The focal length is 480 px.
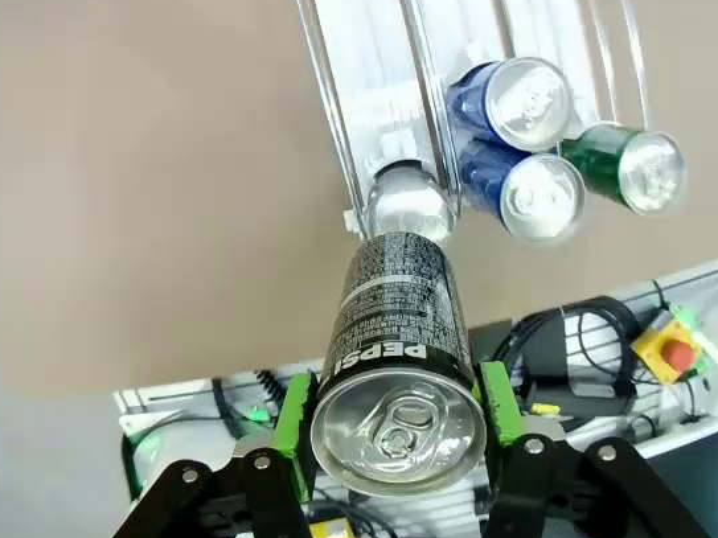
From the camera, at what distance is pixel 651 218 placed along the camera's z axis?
0.401 m

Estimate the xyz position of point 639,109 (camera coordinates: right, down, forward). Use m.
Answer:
(0.254, -0.144, 0.365)

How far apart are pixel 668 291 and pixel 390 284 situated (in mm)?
596

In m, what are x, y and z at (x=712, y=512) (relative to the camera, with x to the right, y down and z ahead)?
(0.673, 0.468, 0.649)

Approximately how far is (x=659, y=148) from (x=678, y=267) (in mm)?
242

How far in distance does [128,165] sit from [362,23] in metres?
0.236

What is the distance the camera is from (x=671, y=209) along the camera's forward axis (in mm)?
397

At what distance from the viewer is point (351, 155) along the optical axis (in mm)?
385

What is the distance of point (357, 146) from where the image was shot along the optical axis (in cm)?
37.6

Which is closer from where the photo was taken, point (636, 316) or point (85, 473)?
point (636, 316)

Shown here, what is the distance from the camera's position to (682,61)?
347 mm

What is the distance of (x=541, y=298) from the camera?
429 mm

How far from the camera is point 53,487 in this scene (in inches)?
65.94

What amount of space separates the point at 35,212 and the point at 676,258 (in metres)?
0.650

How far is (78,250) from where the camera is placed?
0.415 meters

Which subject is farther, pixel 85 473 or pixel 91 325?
pixel 85 473

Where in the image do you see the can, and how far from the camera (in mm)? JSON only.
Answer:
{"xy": [394, 337], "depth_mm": 134}

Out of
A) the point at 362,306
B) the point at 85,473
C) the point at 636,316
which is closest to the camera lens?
the point at 362,306
